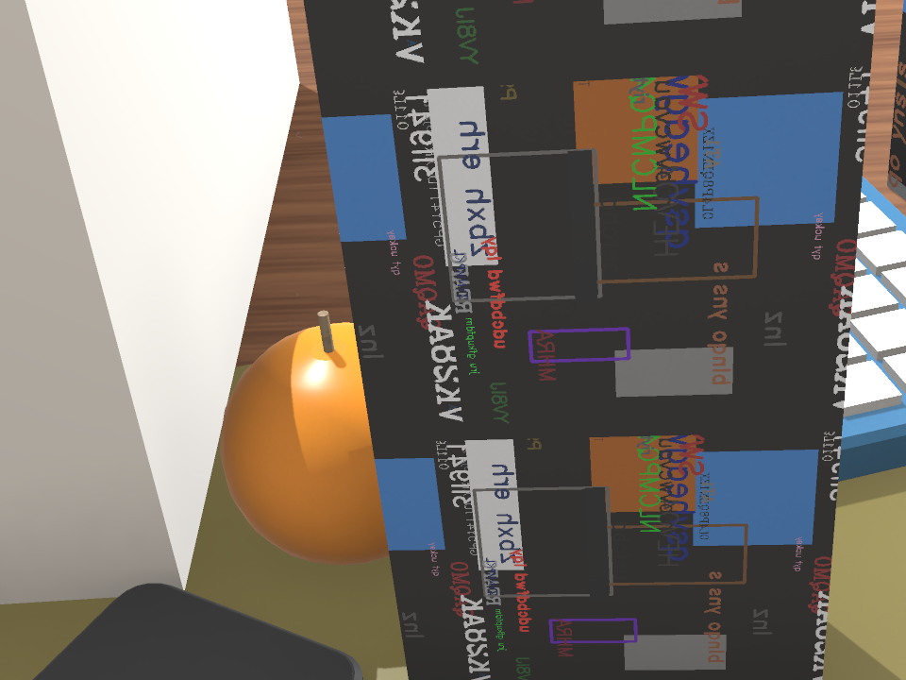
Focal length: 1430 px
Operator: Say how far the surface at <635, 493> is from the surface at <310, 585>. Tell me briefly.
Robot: Roughly 11.0 centimeters in a straight line.
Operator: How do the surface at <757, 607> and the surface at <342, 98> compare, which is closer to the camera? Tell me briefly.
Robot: The surface at <342, 98>, it seems.
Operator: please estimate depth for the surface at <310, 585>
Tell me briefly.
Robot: 34.7 centimeters.
